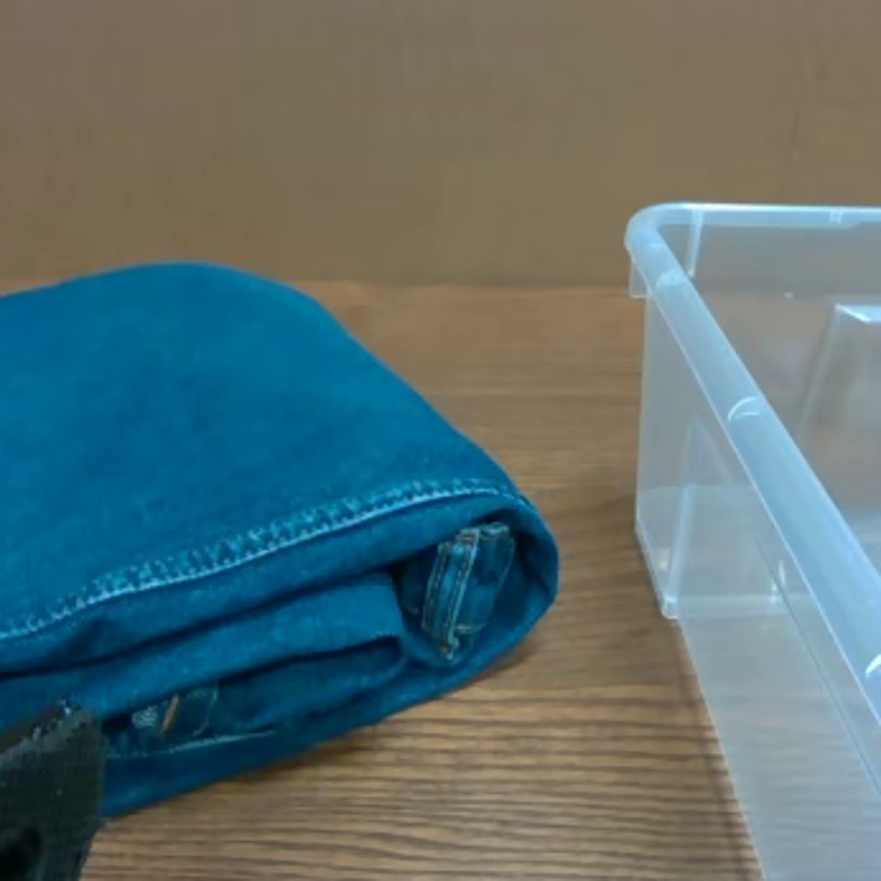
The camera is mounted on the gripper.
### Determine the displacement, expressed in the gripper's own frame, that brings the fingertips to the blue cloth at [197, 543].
8.8 cm to the left; 5.7 cm down; 13.6 cm forward

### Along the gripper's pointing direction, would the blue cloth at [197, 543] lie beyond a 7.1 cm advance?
yes

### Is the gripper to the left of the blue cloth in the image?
no

